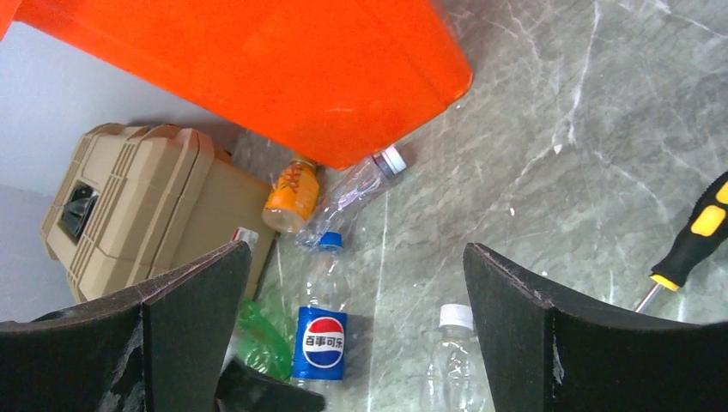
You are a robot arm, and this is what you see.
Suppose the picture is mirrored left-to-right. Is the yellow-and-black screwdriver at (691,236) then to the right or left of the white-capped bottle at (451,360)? left
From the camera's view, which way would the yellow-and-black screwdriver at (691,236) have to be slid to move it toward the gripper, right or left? left
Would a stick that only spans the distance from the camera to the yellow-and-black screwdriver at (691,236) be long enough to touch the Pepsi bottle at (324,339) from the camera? no
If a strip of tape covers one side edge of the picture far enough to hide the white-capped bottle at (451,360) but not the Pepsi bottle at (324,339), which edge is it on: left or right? right
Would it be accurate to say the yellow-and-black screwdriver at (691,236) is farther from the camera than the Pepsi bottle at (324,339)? no
